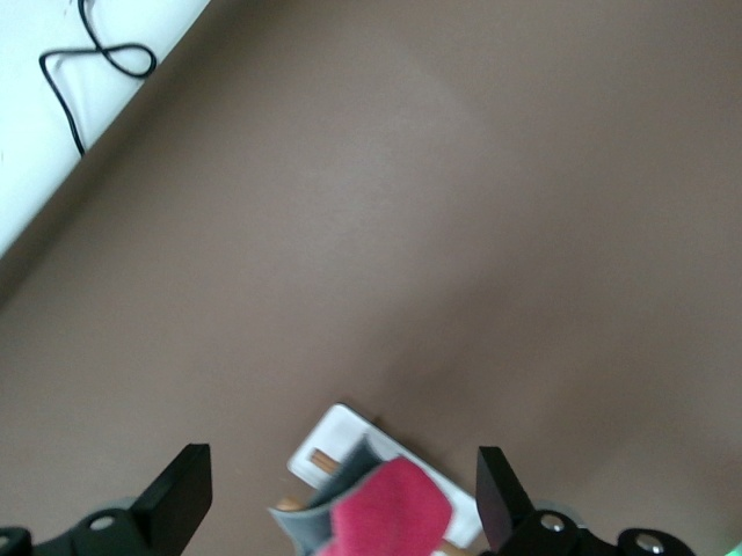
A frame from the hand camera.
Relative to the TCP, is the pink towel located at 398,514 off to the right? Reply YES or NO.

YES

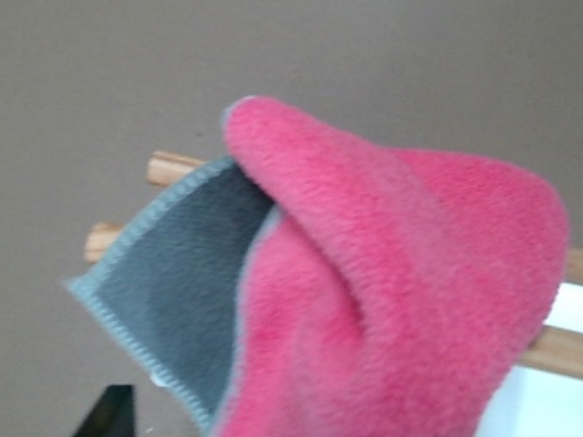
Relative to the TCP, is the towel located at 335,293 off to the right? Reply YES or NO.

YES

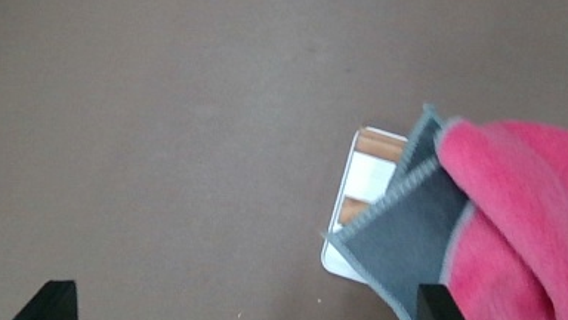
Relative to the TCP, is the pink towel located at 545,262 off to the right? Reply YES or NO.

YES

